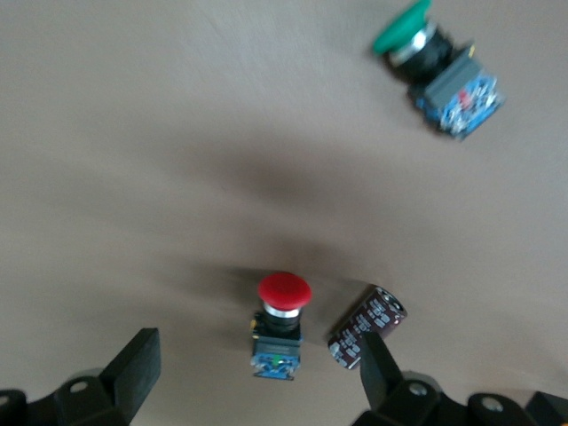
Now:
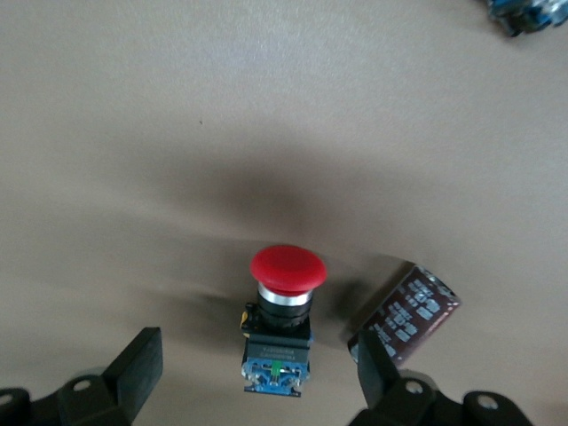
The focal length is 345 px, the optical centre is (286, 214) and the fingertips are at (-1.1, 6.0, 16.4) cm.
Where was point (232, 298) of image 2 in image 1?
[243, 307]
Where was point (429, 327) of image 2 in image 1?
[382, 333]
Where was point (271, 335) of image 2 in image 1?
[273, 337]
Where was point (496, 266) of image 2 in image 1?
[435, 288]
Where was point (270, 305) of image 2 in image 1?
[271, 317]
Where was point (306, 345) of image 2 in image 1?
[297, 344]
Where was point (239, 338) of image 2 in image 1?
[249, 338]
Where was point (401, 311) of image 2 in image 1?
[364, 321]
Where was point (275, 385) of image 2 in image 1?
[275, 372]
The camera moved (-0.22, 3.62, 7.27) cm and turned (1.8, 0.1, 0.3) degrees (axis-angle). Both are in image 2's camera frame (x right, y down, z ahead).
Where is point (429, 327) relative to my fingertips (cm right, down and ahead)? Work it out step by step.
In image 1: (382, 333)
Lens distortion: small
Corrected for the turn = (382, 333) rotated by (-1.8, -0.1, -0.3) degrees = (383, 345)
Shift in x = 383 − 429 = -46 px
Pixels from centre = 383 − 286 = 97 px
Depth = (focal length × move right − pixels from centre × move ahead) / shift = (345 × (-0.22) − 97 × 7.27) / (-46) = (-75.9 − 705.19) / (-46) = -781.09 / (-46) = 17.0 cm
Right of the camera = (x − centre x) × depth / focal length = (429 − 286) × 17.0 / 345 = 7.0 cm
Down from the camera = (y − centre y) × depth / focal length = (327 − 214) × 17.0 / 345 = 5.6 cm
From the fingertips = (right, down, depth) − fingertips = (7.0, 5.6, 17.0) − (-1.1, 6.0, 16.4) = (8.1, -0.4, 0.6) cm
If I closed now, would that point be between the fingertips? no
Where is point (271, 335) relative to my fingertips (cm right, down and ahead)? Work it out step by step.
In image 1: (273, 337)
Lens distortion: small, but the parallax is too slight for a reliable depth
Depth ≈ 17.5 cm
Right of the camera = (x − centre x) × depth / focal length = (271 − 286) × 17.5 / 345 = -0.8 cm
Down from the camera = (y − centre y) × depth / focal length = (335 − 214) × 17.5 / 345 = 6.1 cm
From the fingertips = (right, down, depth) − fingertips = (-0.8, 6.1, 17.5) − (-1.1, 6.0, 16.4) = (0.3, 0.1, 1.1) cm
If I closed now, would that point be between the fingertips? maybe
